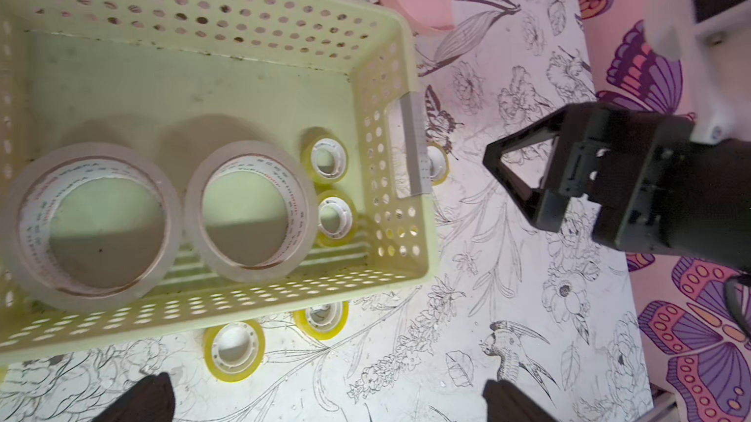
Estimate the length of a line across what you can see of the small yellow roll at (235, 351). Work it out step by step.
True size: about 4.4 cm
Edges: (204, 356), (264, 348)
Apparent size = sqrt((264 - 204)^2 + (356 - 348)^2) = 61 px
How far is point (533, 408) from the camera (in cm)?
8.2
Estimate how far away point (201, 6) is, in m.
0.239
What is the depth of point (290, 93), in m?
0.315
